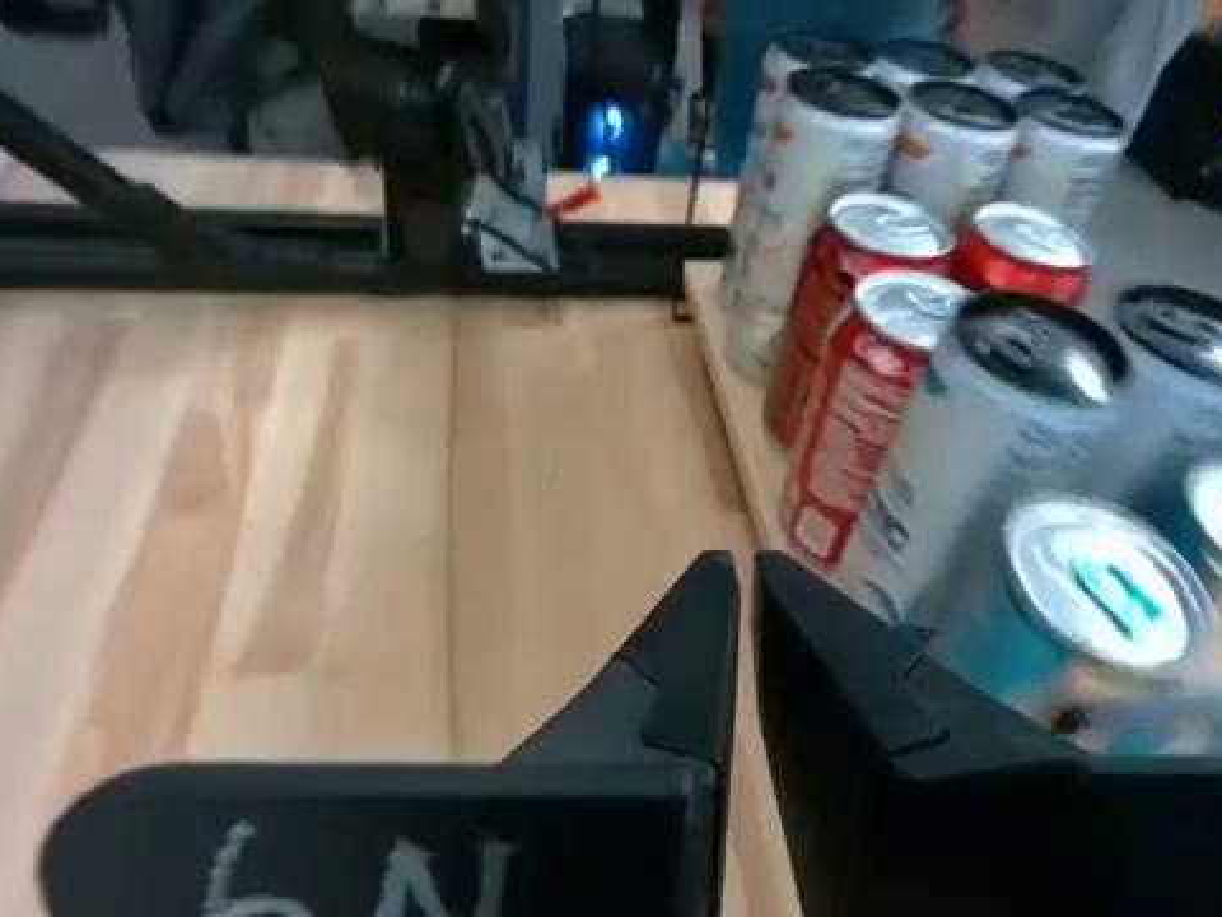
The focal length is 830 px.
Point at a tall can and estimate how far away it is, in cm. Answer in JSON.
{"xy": [1073, 128], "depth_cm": 39.0}
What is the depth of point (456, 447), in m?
0.459
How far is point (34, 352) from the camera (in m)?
0.465
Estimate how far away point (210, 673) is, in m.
0.343
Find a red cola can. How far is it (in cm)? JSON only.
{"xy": [1022, 253], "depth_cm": 35.4}
